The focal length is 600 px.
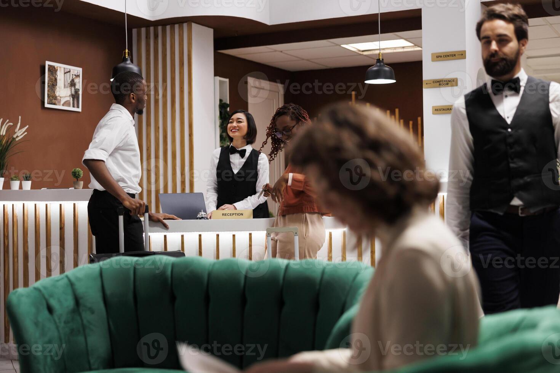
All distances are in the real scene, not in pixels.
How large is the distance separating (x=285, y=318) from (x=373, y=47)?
6.65m

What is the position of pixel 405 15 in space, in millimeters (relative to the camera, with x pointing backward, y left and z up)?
(-6523, -1362, 1858)

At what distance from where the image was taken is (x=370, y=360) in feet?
3.51

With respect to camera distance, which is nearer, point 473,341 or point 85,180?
point 473,341

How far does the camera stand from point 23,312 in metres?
2.10

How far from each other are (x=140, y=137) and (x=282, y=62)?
3037 millimetres

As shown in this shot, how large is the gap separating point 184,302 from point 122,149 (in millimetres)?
1350

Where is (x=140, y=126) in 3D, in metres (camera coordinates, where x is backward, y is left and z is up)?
(-7.04, 1.63, 0.71)

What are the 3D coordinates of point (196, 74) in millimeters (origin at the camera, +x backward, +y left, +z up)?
(-6812, 943, 1267)

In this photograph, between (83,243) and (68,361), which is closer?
(68,361)

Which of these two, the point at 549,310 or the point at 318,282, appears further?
the point at 318,282

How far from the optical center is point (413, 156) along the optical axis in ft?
3.44

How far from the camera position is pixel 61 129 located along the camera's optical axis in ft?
20.3

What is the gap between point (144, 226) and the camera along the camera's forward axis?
3.69 m

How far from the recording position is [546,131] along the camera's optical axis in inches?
83.7

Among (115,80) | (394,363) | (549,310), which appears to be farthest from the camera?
(115,80)

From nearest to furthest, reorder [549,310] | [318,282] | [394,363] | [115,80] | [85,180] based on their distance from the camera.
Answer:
[394,363], [549,310], [318,282], [115,80], [85,180]

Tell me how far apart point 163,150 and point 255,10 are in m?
1.88

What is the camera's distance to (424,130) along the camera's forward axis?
5750 millimetres

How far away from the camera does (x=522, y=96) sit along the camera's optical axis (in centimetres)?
217

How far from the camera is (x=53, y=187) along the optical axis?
6027 millimetres

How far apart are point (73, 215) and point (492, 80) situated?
334cm

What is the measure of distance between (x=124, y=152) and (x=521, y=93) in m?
2.13
